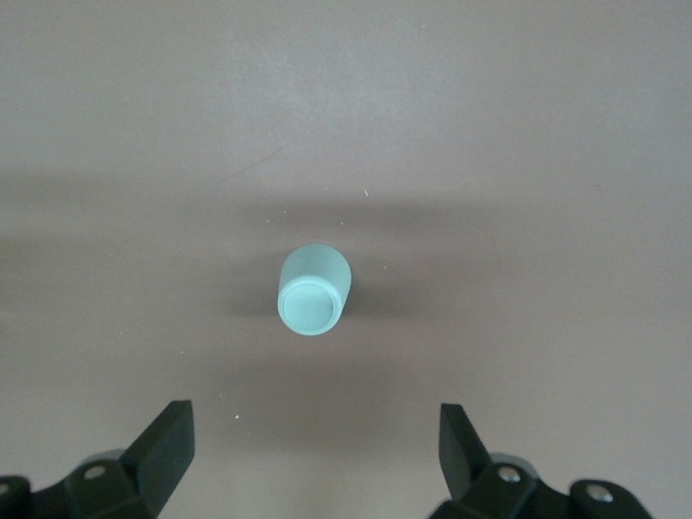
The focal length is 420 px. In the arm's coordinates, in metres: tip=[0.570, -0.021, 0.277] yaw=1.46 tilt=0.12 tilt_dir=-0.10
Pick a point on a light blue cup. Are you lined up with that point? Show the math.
Light blue cup: at (316, 273)
Going straight down, the gripper lands at: (334, 263)
Offset right in the image ≈ -0.015 m
Offset up in the image ≈ 0.000 m
Image right, in the arm's axes = (cos(yaw), sin(yaw)) = (cos(1.46), sin(1.46)) = (0.111, 0.994)
Image up, in the arm's axes = (-sin(yaw), cos(yaw)) = (-0.994, 0.111)
Move = offset right × image right + offset up × image up = -0.015 × (0.111, 0.994) + 0.000 × (-0.994, 0.111) = (-0.002, -0.015) m
Goal = tip + move = (0.570, -0.021) + (-0.002, -0.015) = (0.568, -0.036) m
Length of the move = √((-0.002)² + (-0.015)²) = 0.015 m
Lined up (within 0.02 m)? 0.015 < 0.02, so yes
